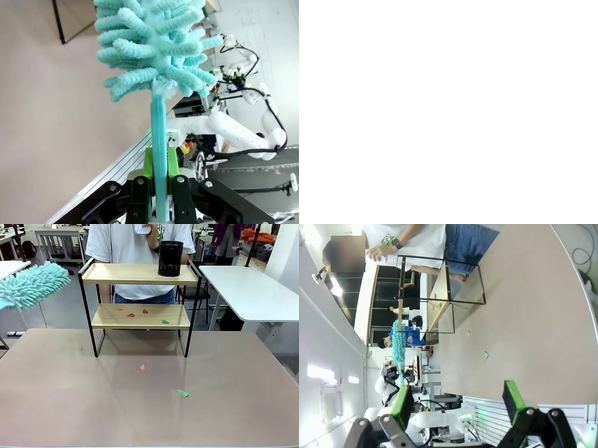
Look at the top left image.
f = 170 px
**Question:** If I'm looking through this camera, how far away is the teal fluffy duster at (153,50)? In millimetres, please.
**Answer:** Estimated at 104mm.

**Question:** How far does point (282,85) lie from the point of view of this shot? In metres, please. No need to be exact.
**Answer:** Its depth is about 2.74m.

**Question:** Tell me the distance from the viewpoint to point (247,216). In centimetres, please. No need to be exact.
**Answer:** Its depth is about 7cm.

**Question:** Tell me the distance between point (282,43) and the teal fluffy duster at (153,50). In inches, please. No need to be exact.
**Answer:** I get 145in.

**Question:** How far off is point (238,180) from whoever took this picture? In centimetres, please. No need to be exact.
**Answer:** It's about 297cm away.

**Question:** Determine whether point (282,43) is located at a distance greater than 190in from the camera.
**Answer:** No.

